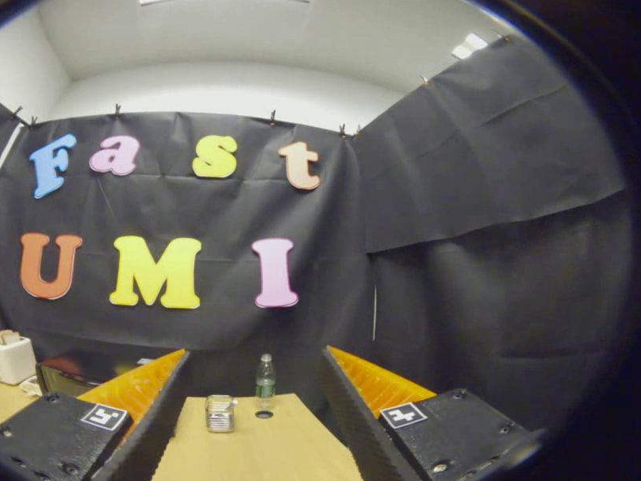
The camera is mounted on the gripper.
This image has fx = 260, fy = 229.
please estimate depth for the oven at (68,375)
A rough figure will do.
27cm
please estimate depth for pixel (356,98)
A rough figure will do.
174cm
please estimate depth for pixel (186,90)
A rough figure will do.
110cm
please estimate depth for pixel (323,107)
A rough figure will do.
154cm
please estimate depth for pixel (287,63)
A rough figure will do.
169cm
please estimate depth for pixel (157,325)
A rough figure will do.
73cm
